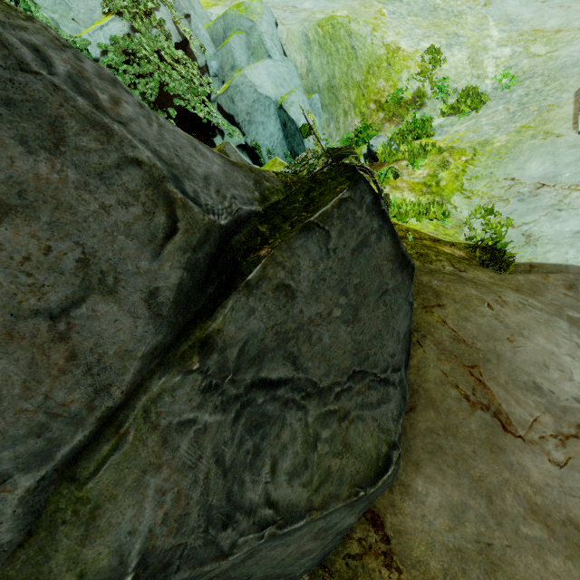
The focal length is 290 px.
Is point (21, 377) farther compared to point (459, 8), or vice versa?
point (459, 8)

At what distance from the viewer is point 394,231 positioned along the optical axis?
2.05 meters

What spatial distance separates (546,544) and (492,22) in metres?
16.1

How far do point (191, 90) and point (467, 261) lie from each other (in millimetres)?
8471

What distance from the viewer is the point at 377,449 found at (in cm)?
206

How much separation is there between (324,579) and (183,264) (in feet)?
9.58

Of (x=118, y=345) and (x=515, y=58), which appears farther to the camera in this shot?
(x=515, y=58)

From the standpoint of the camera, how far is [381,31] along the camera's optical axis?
36.5ft

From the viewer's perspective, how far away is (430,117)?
33.4 feet

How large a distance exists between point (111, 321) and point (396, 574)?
9.79 ft

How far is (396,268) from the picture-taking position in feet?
7.08

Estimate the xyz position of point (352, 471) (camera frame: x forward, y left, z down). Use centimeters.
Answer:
(188, -40, 118)

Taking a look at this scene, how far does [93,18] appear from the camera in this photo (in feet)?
24.9

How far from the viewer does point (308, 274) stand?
1.63 m

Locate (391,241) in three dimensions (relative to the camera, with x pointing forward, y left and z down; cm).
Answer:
(205, -72, -34)

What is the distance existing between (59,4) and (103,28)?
1790 millimetres

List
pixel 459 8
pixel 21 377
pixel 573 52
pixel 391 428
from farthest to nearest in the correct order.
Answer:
pixel 459 8 → pixel 573 52 → pixel 391 428 → pixel 21 377

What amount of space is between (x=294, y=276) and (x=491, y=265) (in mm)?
5141

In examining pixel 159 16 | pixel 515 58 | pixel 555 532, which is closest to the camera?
pixel 555 532

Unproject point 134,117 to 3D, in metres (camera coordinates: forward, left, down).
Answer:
(1.28, 0.68, -0.76)

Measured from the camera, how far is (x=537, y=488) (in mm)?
2701

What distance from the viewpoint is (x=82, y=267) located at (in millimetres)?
1055

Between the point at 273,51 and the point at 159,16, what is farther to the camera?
the point at 273,51
